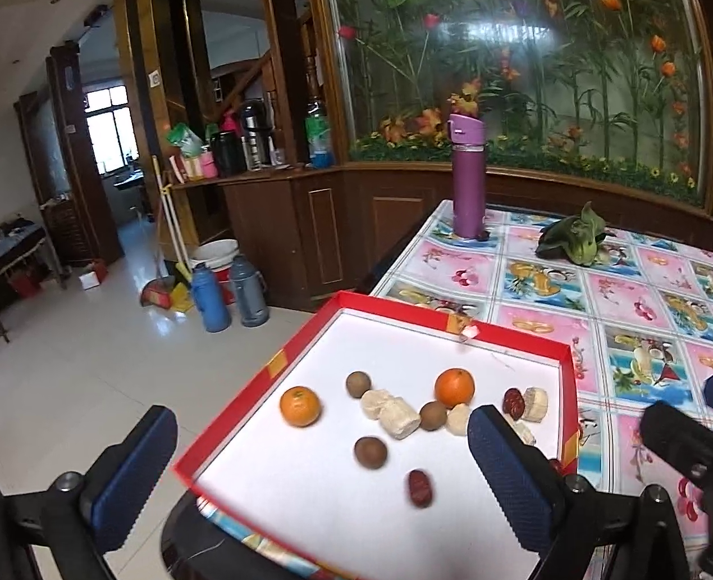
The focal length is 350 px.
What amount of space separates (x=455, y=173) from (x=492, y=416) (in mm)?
539

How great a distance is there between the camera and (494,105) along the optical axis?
1151mm

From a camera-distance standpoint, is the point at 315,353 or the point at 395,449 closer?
the point at 395,449

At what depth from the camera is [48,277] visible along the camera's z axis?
2560 millimetres

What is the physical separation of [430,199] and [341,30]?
0.842 meters

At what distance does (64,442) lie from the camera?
3.196ft

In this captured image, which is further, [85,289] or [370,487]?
[85,289]

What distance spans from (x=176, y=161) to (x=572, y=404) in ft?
6.481

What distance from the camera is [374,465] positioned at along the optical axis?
215 mm

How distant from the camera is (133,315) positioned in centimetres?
186.9

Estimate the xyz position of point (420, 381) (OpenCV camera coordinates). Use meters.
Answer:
(0.057, 0.079, 0.292)

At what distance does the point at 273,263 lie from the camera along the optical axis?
1679 mm

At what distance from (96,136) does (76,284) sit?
2.643 metres

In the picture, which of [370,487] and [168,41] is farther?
[168,41]

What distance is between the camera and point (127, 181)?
130.76 inches

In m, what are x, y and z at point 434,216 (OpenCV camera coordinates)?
(0.155, -0.145, 0.659)

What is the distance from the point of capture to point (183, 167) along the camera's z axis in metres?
1.645
